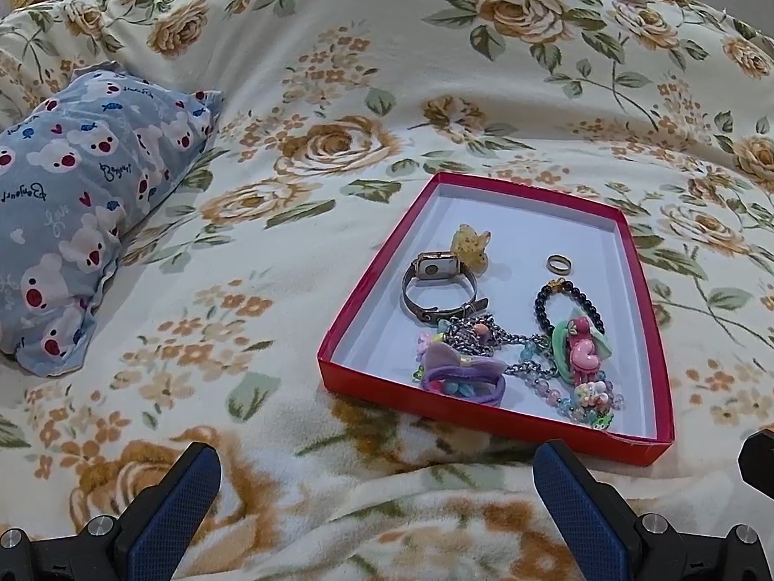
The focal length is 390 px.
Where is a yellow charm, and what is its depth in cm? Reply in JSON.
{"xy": [471, 248], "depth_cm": 32.7}
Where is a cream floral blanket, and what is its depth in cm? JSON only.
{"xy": [310, 97], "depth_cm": 56.8}
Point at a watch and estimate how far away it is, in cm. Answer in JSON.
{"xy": [437, 282], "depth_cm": 33.1}
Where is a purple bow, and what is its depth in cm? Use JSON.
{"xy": [461, 378], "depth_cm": 24.5}
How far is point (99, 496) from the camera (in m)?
0.225
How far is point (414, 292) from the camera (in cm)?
32.4
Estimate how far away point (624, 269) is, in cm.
32.9
